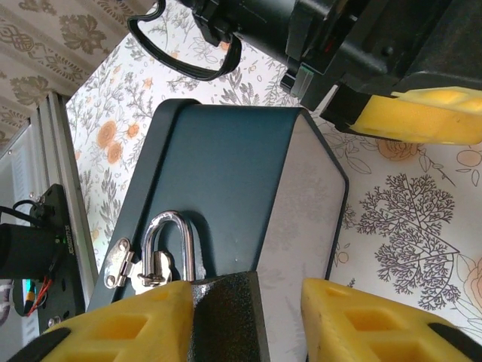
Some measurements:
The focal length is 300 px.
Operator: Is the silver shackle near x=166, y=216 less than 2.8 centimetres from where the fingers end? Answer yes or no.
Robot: No.
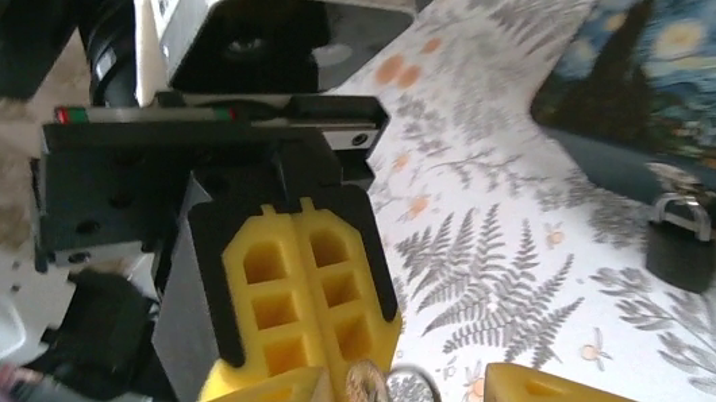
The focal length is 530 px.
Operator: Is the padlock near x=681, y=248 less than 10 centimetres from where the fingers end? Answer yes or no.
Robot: No.
